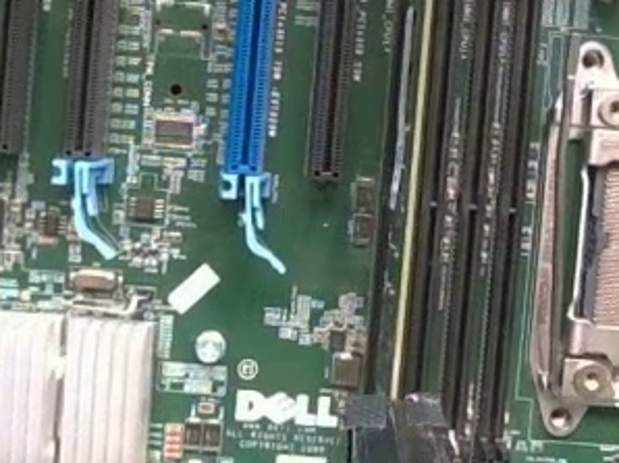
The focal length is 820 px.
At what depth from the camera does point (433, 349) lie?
0.21m

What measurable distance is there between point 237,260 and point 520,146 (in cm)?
7.9

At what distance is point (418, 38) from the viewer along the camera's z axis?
204 millimetres

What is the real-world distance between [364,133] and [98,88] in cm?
6.8

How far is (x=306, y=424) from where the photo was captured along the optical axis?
0.22 meters

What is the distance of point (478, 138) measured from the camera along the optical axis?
0.21 meters

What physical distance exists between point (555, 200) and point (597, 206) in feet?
0.06

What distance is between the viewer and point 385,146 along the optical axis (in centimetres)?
21.0

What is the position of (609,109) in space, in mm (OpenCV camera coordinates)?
(76, -31, 203)

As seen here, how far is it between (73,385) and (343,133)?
9.2 centimetres

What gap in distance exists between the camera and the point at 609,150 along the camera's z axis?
8.07 inches

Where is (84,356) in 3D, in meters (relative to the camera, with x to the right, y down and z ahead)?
(-0.056, 0.030, 0.208)

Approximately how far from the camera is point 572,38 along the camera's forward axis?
8.01 inches

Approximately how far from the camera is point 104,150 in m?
0.21

